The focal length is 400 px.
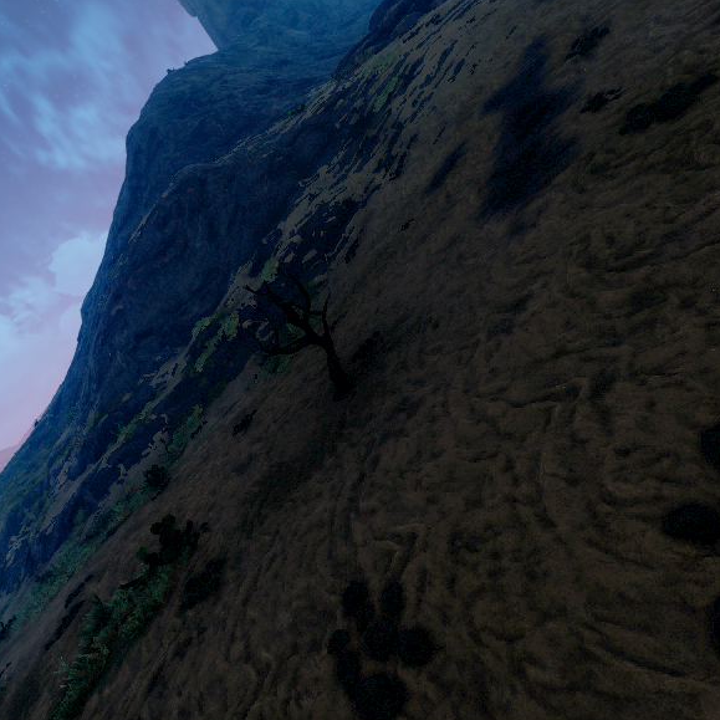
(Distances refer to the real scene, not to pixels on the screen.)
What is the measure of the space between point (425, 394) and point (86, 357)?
126 feet

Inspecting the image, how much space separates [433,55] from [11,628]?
24004 mm

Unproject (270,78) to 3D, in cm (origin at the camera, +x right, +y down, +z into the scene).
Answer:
(-822, -2567, 3559)

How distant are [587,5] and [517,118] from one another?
9.84 feet

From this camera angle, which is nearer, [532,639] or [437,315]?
[532,639]

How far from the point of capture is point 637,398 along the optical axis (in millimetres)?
2187

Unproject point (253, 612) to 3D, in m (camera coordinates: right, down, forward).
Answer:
(-0.92, 2.15, 3.40)

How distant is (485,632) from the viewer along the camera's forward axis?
1.89 m

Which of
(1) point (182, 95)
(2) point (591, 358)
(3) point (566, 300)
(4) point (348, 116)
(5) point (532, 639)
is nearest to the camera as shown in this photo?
(5) point (532, 639)

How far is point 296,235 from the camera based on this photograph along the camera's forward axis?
15.3m

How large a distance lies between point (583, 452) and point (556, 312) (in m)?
1.45

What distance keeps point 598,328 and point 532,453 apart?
1029 millimetres

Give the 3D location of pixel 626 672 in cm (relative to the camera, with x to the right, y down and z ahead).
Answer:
(93, 110, 145)

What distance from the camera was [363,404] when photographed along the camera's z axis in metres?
4.84

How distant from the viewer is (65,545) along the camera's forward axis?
16.5 m

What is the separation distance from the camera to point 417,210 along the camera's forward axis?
9.54 metres

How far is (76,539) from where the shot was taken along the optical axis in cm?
1588

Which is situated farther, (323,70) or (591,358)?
(323,70)

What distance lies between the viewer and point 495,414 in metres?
2.91

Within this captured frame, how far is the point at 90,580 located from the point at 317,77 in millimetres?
37668

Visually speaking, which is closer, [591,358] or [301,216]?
[591,358]

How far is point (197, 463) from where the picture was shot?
10.2 m

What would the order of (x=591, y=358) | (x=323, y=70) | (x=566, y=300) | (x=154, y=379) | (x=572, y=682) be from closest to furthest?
1. (x=572, y=682)
2. (x=591, y=358)
3. (x=566, y=300)
4. (x=154, y=379)
5. (x=323, y=70)
